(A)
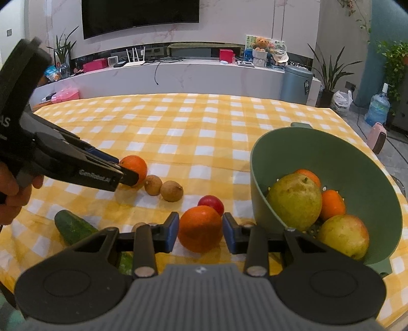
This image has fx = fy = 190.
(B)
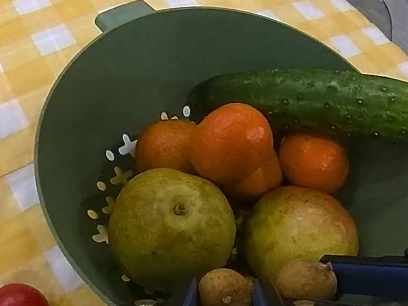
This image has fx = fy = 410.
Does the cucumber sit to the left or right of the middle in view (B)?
right

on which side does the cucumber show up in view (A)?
left

